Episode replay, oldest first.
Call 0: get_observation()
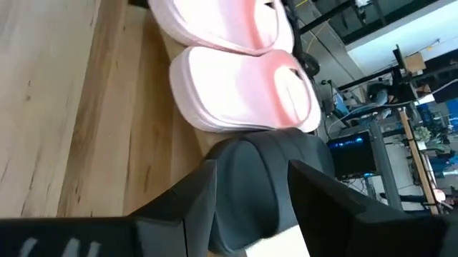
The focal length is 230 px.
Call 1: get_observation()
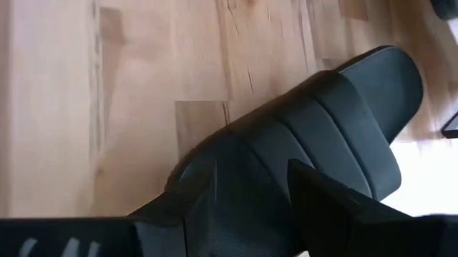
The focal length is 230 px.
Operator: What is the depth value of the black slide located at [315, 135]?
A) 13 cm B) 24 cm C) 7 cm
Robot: A
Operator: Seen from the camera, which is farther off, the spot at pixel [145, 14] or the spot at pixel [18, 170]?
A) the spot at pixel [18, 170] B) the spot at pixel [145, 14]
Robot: B
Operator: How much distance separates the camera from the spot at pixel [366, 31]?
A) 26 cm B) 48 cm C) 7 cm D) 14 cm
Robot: A
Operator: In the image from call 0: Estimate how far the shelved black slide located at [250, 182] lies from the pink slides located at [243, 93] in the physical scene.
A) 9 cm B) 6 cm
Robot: A
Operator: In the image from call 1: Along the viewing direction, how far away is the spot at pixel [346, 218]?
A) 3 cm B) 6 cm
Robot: B
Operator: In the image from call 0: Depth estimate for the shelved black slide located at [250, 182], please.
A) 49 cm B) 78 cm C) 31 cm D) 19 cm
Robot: D
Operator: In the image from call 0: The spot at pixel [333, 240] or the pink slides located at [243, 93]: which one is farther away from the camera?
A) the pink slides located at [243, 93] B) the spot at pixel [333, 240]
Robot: A
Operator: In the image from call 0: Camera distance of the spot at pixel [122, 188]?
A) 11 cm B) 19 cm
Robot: B
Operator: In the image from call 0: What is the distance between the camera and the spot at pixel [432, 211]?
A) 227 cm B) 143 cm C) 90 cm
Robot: A
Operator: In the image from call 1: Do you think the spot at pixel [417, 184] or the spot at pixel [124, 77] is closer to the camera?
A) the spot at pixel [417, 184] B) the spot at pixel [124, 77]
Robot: B
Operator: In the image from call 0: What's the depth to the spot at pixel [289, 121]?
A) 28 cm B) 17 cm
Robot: A
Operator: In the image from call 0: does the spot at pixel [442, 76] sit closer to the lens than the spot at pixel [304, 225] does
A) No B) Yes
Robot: A
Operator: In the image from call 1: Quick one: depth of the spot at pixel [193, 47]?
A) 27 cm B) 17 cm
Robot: B
